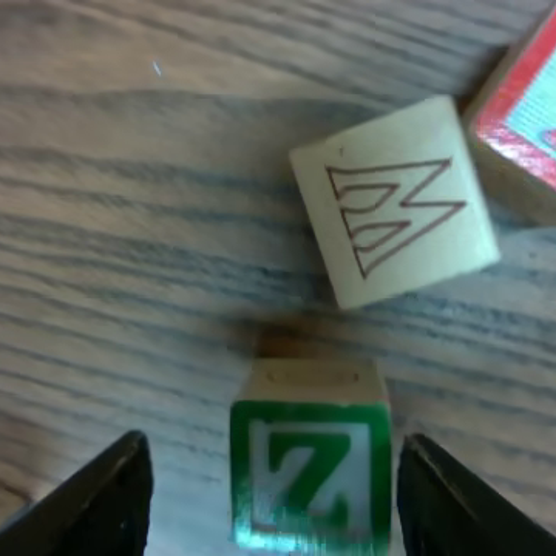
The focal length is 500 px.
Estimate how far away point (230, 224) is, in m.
0.121
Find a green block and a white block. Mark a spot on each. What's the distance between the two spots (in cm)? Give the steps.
Green block: pixel (309, 474), depth ≈ 9.3 cm
White block: pixel (396, 204), depth ≈ 8.6 cm
Offset across the image ≈ 5.1 cm
Depth offset = 9.3 - 8.6 = 0.7 cm
Distance = √(offset across the image² + depth offset²) = √(5.1² + 0.7²) = 5.1 cm
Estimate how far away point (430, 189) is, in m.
0.085
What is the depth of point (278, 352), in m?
0.123
